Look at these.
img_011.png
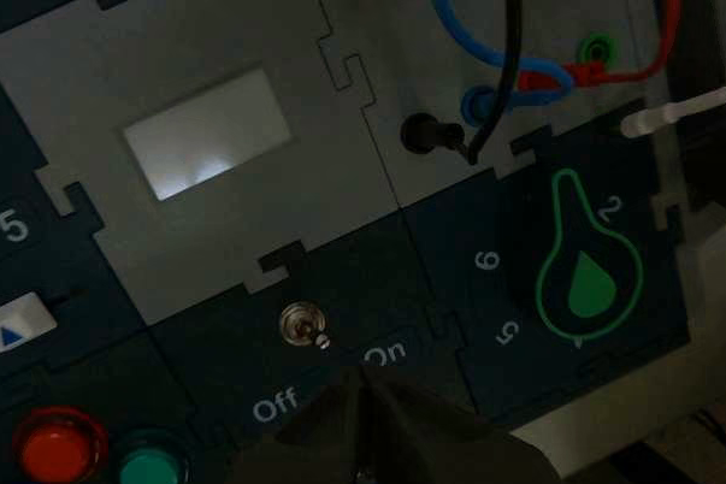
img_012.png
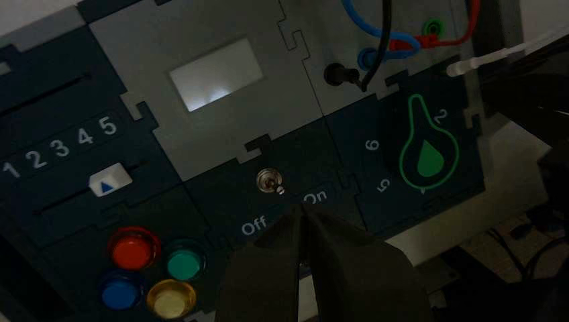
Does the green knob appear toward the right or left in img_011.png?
right
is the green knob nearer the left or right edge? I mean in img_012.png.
right
